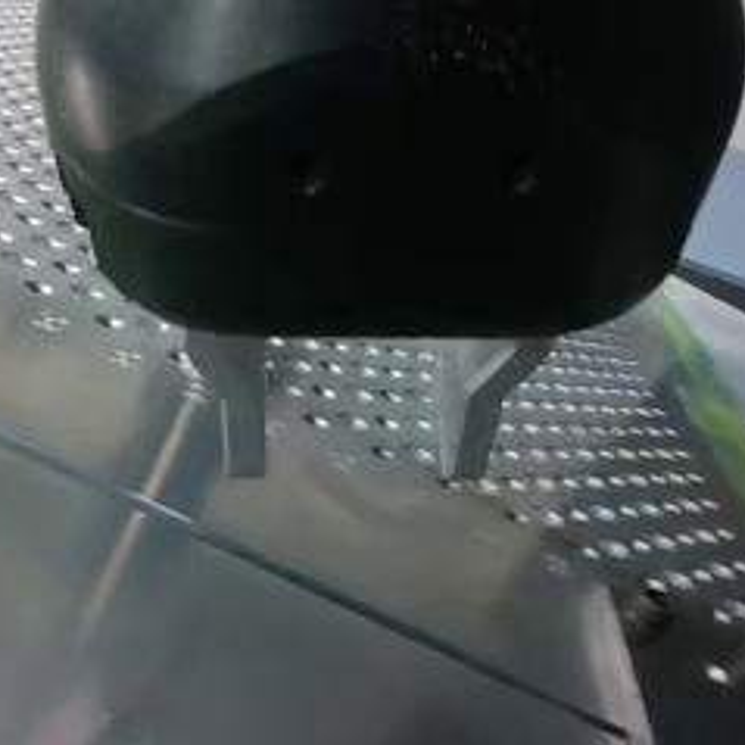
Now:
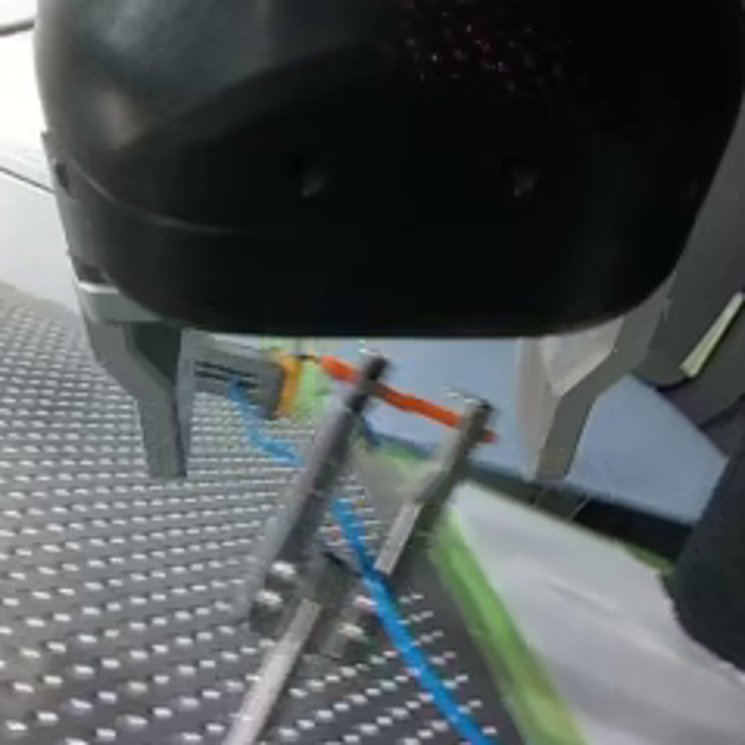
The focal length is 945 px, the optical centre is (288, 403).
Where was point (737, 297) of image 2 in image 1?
out of view
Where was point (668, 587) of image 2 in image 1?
out of view
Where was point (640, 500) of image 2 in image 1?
out of view
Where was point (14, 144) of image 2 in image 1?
out of view
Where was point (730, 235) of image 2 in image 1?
out of view
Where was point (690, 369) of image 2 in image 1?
out of view
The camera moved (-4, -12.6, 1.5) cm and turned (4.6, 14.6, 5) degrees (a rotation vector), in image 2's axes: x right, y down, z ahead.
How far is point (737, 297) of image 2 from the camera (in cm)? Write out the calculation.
Same point in image 1: out of view, so can't triangulate
Depth ≈ 129.5 cm
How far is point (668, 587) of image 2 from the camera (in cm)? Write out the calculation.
Same point in image 1: out of view, so can't triangulate
Depth ≈ 87.1 cm
